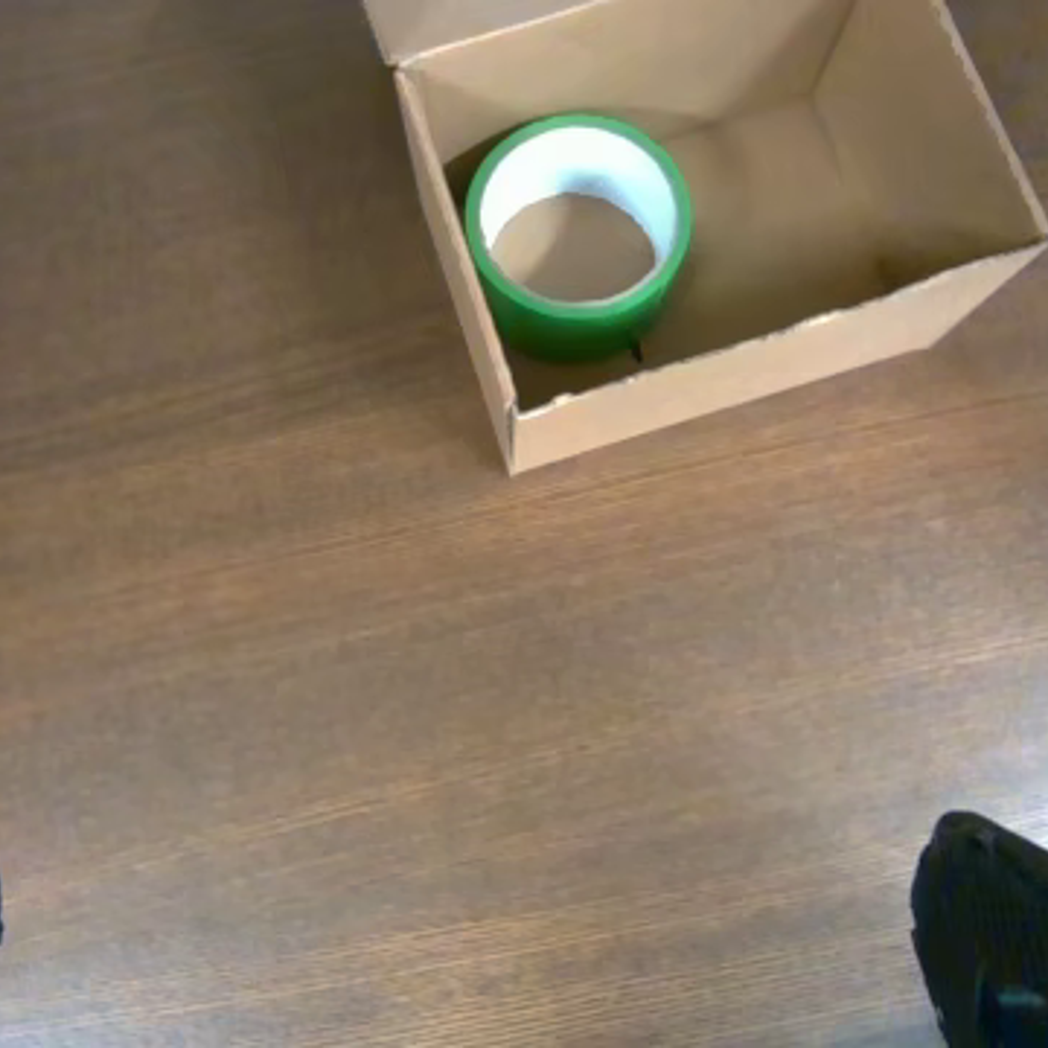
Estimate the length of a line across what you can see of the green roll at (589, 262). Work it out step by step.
Real span ≈ 9.7 cm
Endpoints: (553, 117), (612, 354)
Span in pixels = sqrt((612 - 553)^2 + (354 - 117)^2) = 244 px
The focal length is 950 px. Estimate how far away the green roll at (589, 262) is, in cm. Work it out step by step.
Depth = focal length * real span / span in pixels = 950 * 9.7 / 244 = 37.8 cm
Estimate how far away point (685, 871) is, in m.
0.378
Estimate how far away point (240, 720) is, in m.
0.401
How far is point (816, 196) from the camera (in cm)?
42.7
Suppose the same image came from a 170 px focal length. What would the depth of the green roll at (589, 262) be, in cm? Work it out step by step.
Depth = focal length * real span / span in pixels = 170 * 9.7 / 244 = 6.8 cm
